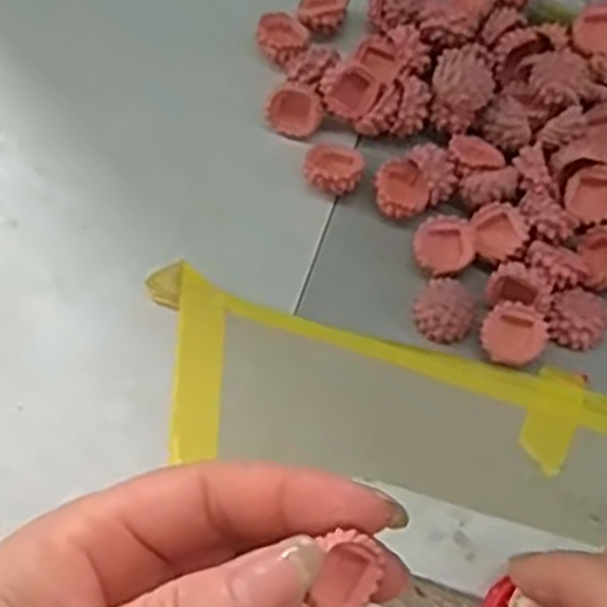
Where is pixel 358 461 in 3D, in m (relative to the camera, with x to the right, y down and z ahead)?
(0.017, 0.049, 0.277)

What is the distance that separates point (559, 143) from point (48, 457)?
0.644 ft

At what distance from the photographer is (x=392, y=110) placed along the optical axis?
31.0cm

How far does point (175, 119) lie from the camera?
324 mm

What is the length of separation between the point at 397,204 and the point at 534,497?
0.341 feet

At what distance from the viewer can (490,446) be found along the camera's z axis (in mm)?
276

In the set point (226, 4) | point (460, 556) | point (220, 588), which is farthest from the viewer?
point (226, 4)

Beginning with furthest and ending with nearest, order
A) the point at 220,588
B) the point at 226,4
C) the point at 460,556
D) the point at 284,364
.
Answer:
the point at 226,4 > the point at 284,364 > the point at 460,556 > the point at 220,588

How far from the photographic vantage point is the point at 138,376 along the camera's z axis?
28.2 cm

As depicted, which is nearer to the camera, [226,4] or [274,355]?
[274,355]

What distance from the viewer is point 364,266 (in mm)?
302

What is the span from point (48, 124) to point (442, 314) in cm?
15.7

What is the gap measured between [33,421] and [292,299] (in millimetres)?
92

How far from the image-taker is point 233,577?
0.20m

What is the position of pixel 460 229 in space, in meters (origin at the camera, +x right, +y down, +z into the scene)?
(0.051, -0.024, 0.297)

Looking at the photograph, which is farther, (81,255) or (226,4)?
(226,4)

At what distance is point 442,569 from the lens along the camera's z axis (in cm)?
25.5

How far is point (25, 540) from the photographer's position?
0.20 metres

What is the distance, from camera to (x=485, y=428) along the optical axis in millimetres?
277

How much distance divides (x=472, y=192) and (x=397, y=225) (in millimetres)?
27

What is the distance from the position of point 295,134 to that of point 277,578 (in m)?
0.17

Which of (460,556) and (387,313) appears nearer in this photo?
(460,556)

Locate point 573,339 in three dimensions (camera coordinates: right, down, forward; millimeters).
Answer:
(85, 11, 286)
